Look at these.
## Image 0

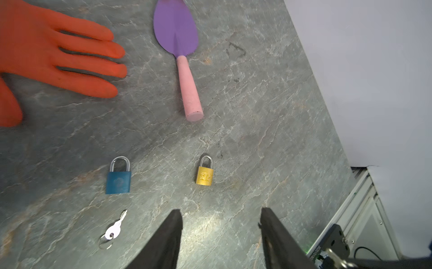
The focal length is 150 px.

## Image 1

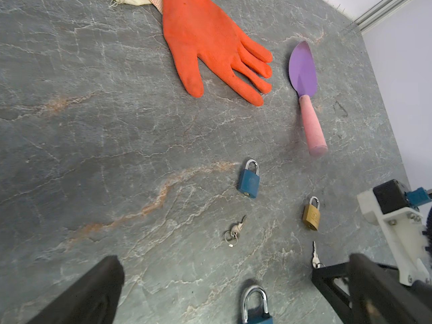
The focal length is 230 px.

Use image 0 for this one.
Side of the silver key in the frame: left.
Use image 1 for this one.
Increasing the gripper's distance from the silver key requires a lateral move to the left.
